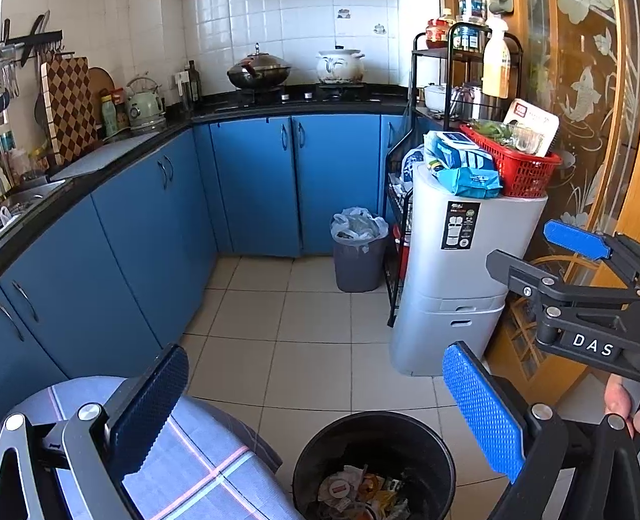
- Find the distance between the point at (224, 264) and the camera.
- The point at (224, 264) sits about 5.3 feet away.
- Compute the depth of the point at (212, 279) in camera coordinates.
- It's about 4.9 feet away.
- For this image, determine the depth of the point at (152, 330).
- 3.2 feet or so.
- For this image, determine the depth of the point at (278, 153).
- Maybe 4.2 feet.
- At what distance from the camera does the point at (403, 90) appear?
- Roughly 4.9 feet.
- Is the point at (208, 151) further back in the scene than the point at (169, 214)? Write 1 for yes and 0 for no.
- 1
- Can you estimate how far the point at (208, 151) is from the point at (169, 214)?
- 1.3 feet
